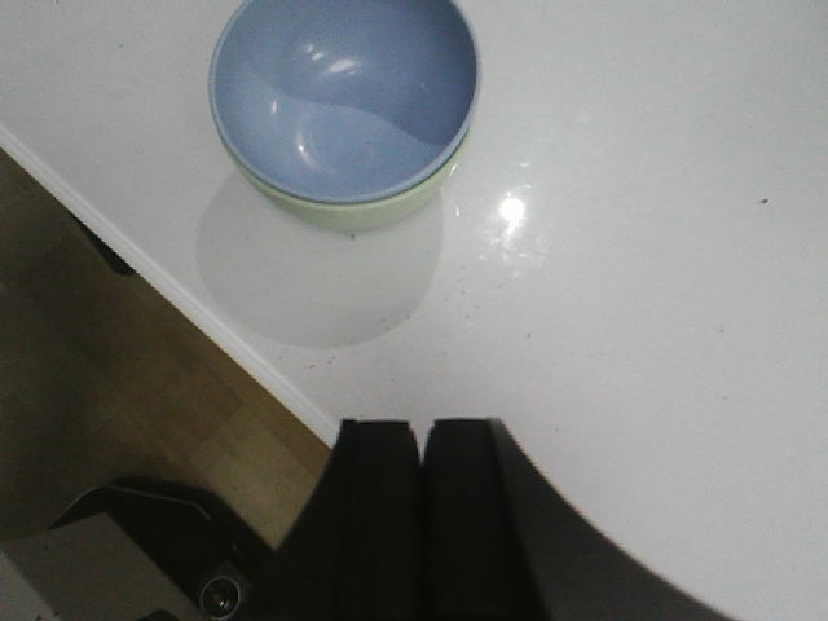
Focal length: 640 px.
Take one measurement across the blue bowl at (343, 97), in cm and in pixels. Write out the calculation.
Real size: about 13.1 cm
Edges: (211, 102), (472, 102)
Size in pixels = 472 - 211 = 261 px
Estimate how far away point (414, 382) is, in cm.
33.2
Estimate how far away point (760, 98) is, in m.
0.42
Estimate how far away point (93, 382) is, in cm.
109.6
